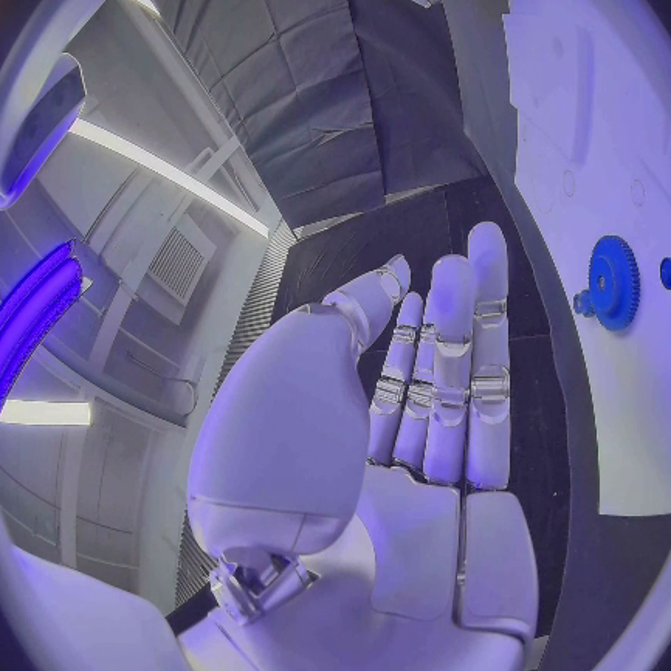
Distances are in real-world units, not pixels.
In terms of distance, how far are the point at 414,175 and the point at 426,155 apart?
111mm

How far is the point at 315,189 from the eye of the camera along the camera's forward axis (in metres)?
1.129

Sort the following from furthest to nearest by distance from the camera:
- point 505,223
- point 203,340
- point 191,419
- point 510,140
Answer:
point 203,340 → point 191,419 → point 505,223 → point 510,140

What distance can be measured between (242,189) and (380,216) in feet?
6.371

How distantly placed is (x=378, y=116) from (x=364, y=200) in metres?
0.388

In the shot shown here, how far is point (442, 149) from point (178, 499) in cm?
221.6

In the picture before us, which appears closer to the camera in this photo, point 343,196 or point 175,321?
point 343,196

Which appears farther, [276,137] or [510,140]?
[276,137]

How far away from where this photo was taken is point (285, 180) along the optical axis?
1.121 m

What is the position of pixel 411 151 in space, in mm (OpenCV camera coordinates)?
(355, -721, 837)

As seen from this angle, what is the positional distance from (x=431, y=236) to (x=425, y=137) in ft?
1.322

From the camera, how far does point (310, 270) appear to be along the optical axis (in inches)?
45.47

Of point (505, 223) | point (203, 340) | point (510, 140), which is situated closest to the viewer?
point (510, 140)

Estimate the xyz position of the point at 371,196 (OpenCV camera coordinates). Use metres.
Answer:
(0.189, -0.620, 1.064)

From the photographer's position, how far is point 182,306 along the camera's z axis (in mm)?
1500

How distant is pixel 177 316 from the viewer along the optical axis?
146.0 cm

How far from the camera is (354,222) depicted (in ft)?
3.685

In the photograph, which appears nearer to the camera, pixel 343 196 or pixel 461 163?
pixel 461 163

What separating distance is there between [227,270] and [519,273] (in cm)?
218.6

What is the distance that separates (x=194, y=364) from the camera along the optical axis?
144.2 centimetres

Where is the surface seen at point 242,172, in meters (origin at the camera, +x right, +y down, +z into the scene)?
(-1.095, -1.507, 2.066)

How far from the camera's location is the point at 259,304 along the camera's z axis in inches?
51.96

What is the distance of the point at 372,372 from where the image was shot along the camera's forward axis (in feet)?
2.416
